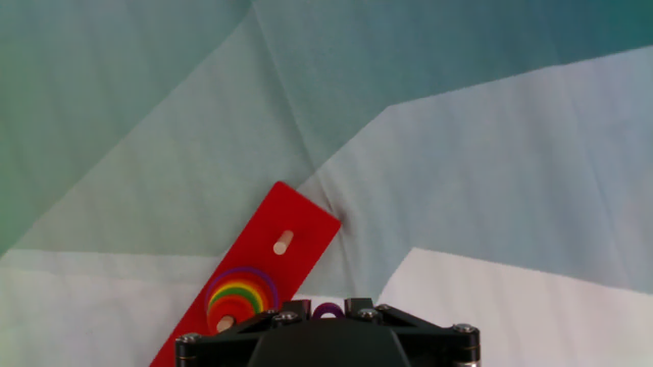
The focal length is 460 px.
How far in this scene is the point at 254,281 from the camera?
32.1 cm

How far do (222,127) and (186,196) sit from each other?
0.059m

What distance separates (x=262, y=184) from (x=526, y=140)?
0.664 ft

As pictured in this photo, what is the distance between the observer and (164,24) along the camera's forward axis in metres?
0.346

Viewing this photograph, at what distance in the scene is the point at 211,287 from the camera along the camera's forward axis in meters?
0.329

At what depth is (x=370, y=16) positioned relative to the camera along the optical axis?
344 millimetres

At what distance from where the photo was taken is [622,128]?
0.347 m

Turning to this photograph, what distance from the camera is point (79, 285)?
358 mm

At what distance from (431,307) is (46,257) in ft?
0.981

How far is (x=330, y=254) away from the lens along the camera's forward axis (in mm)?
354

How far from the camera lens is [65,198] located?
1.162ft

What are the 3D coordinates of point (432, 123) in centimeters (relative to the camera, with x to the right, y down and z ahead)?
(7.7, -5.0, 34.8)

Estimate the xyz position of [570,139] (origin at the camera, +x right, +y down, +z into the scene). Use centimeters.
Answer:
(18.1, -3.8, 34.8)

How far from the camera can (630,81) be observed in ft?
1.133

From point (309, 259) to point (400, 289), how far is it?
2.92 inches

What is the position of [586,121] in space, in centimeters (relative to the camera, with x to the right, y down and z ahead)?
(19.2, -5.1, 34.7)

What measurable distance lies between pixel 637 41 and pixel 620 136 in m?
0.072

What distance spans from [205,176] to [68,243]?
0.118 metres
